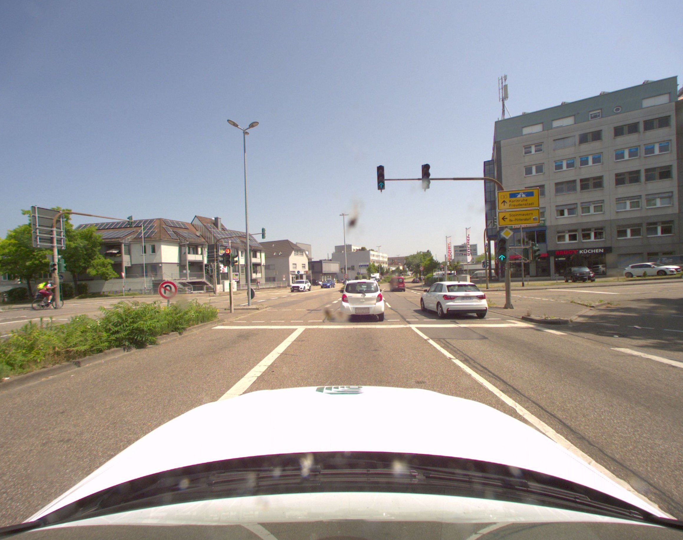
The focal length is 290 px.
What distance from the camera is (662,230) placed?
115ft

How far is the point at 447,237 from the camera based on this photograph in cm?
4174

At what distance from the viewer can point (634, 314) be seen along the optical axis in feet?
35.9

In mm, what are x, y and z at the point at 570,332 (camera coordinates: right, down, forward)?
(6199, 1683, 7858)

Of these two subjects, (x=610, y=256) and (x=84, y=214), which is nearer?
(x=84, y=214)

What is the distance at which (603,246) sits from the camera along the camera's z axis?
37096 millimetres

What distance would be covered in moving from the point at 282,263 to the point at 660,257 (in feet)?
211

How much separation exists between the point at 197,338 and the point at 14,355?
11.6 feet

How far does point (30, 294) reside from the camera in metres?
39.3

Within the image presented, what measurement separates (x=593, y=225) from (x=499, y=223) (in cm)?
3457

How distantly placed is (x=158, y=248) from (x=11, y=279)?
1870 centimetres

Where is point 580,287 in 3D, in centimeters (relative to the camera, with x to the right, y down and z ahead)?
(2178, 161, 2663)

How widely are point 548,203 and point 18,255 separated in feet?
231

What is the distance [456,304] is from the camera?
33.3 ft

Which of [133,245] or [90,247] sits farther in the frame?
[133,245]

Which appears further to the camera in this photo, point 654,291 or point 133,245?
point 133,245

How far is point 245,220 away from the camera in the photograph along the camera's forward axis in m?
16.0

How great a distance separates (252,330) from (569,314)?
11861mm

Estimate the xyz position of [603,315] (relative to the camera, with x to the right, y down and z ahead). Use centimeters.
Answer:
(984, 168, 1094)

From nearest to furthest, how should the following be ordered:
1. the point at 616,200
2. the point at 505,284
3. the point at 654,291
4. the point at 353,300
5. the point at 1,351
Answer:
the point at 1,351, the point at 353,300, the point at 654,291, the point at 505,284, the point at 616,200

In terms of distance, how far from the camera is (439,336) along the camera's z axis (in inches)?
297

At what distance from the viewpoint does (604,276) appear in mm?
37045

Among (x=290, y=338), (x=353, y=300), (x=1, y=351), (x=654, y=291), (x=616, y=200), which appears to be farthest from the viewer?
(x=616, y=200)
